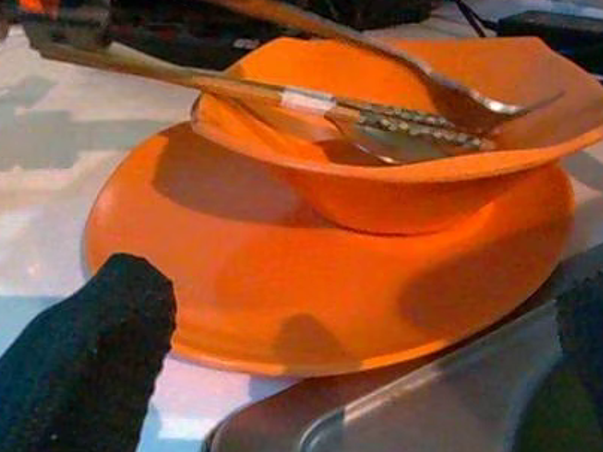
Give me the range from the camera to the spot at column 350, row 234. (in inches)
10.9
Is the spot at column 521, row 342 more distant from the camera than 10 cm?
Yes.
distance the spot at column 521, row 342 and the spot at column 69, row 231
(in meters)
0.219
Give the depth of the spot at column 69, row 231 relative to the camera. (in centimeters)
30.4
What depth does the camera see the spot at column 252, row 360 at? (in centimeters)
20.0
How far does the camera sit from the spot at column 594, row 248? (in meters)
0.265
